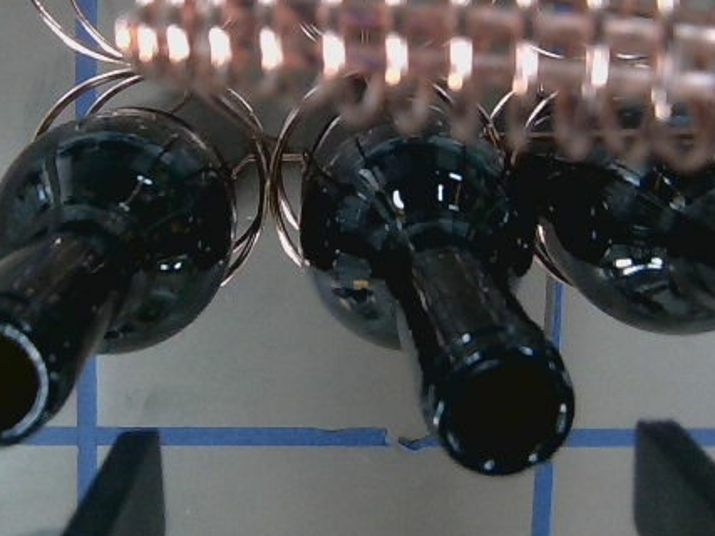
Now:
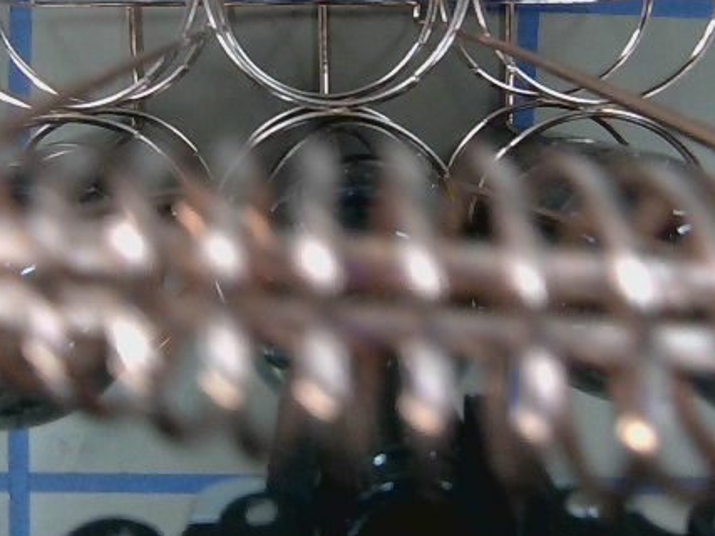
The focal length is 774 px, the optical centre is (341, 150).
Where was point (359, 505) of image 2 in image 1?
moved
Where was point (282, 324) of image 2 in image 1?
moved
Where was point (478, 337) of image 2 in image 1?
moved
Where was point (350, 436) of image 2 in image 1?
moved
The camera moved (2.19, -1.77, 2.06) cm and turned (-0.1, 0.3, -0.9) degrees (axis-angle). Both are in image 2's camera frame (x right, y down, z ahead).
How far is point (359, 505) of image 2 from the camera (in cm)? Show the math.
In image 1: it moved, so can't triangulate
Depth ≈ 12.0 cm
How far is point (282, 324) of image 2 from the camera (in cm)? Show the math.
In image 1: it moved, so can't triangulate
Depth ≈ 12.5 cm
